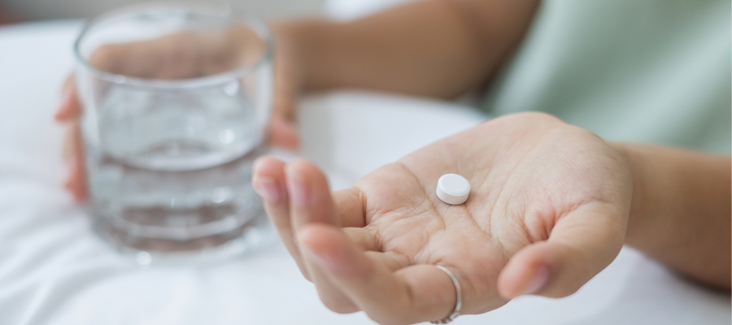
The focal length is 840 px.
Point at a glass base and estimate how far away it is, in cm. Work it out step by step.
Position in the image: (189, 246)
Opposite edges: (100, 236), (276, 236)
Size in pixels = 276 − 100 = 176 px
Real size ≈ 7.2 cm
Depth = focal length × real size / size in pixels = 840 × 7.2 / 176 = 34.4 cm
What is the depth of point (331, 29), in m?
0.475
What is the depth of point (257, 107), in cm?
35.6
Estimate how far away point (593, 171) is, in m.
0.258
